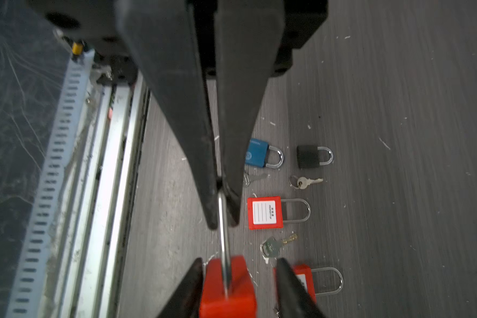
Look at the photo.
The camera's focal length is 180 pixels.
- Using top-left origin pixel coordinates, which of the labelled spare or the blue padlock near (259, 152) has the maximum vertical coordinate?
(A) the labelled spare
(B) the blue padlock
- A
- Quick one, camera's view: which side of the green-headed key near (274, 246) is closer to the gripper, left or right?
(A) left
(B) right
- A
